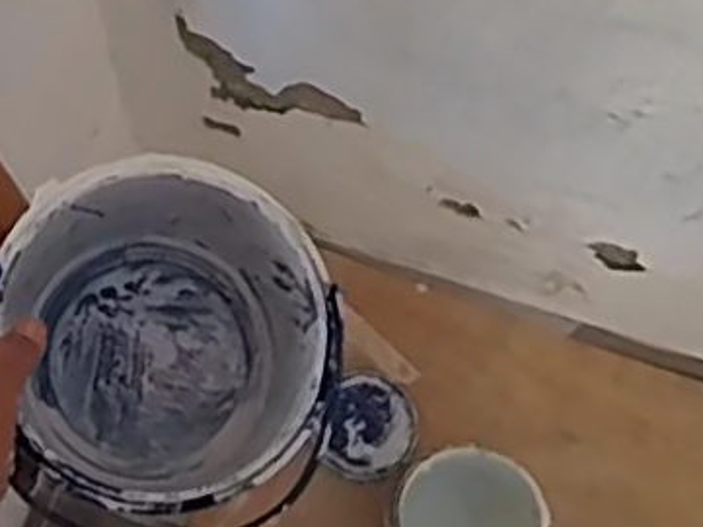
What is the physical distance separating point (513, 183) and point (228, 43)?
357 millimetres

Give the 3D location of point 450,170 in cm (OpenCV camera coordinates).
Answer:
(11.3, -10.7, 132.1)

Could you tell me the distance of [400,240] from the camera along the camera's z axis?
1.658 meters

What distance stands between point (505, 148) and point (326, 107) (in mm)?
196

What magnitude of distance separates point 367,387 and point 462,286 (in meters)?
0.217

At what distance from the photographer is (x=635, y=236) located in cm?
133.3

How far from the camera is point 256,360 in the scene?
66.7 centimetres

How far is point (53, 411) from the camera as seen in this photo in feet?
2.101

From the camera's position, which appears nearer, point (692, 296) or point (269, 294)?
point (269, 294)

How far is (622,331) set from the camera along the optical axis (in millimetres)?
1650

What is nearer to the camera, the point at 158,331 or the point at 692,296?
the point at 158,331

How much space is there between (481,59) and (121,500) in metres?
0.656

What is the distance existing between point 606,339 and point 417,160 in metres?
0.540

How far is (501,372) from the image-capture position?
1744mm

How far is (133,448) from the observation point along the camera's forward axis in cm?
64.4

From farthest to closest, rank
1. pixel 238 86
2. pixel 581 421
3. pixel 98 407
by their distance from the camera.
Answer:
pixel 581 421, pixel 238 86, pixel 98 407

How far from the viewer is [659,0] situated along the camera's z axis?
88.6cm

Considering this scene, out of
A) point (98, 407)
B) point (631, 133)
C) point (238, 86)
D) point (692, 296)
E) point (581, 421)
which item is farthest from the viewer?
point (581, 421)

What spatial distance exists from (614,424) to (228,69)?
0.822m

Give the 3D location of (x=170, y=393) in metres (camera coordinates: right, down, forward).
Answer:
(-0.106, 0.076, 0.654)

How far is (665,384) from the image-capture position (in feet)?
6.049

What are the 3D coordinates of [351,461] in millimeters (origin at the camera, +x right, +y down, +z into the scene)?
(0, 300, 1710)
